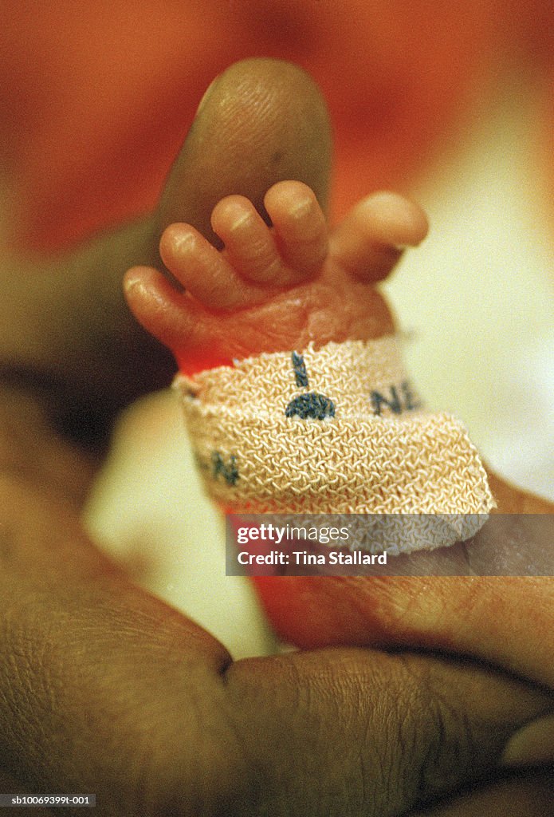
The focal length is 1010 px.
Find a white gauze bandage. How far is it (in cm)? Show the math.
Position in the image: (331, 439)
Edge pixels: (183, 404), (485, 473)
Span in pixels = √((485 - 183)² + (473 - 404)²) = 310 px
True span ≈ 3.2 cm
Depth = focal length × true span / span in pixels = 1010 × 3.2 / 310 = 10.4 cm
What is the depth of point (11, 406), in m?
0.13
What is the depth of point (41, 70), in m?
0.13
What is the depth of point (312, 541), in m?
0.10
